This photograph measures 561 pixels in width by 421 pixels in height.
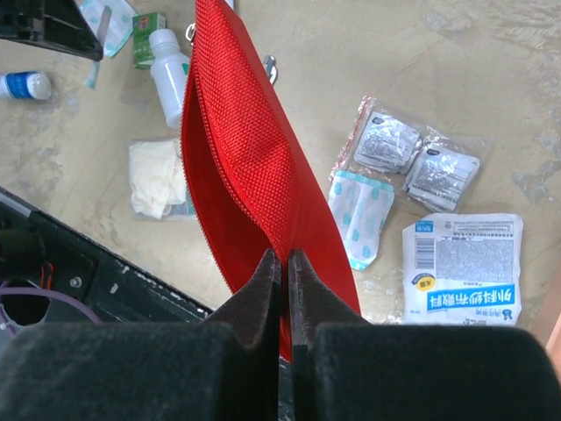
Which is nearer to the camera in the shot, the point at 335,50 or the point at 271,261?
the point at 271,261

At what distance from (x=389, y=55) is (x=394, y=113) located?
0.189 ft

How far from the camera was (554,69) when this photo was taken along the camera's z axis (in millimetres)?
319

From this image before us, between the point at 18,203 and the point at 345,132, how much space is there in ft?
1.483

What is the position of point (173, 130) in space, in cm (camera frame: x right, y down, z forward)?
(-12.4, -9.2, 44.3)

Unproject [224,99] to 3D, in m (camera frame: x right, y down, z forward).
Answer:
(-0.019, -0.038, 0.131)

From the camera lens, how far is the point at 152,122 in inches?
17.81

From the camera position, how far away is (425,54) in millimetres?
353

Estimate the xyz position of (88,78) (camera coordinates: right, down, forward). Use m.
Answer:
(-0.242, -0.166, 0.483)

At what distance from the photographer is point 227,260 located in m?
0.184

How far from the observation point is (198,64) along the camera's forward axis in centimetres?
13.3

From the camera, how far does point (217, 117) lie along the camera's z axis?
5.17 inches

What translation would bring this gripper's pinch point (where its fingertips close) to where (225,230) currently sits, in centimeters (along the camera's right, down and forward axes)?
(-2.8, -0.8, 3.2)

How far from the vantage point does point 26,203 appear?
52.6 centimetres

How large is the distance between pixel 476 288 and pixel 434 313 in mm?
42

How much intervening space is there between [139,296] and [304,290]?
40.4cm

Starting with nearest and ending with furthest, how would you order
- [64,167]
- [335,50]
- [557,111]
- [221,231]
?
[221,231] < [557,111] < [335,50] < [64,167]

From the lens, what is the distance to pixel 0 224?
52.0 cm

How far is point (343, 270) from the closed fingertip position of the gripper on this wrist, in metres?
0.051

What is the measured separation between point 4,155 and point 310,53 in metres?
0.446

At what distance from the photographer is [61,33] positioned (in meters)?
0.356

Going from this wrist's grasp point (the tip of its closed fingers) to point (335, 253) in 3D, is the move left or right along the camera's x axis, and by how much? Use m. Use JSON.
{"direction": "right", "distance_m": 0.024}

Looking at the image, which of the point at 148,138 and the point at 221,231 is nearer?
the point at 221,231

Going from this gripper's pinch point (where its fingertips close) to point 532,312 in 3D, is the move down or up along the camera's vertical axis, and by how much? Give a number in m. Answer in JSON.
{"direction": "down", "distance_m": 0.072}

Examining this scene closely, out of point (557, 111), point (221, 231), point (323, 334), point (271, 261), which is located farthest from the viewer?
point (557, 111)

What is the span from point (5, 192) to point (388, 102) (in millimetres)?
523

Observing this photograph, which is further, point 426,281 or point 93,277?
point 93,277
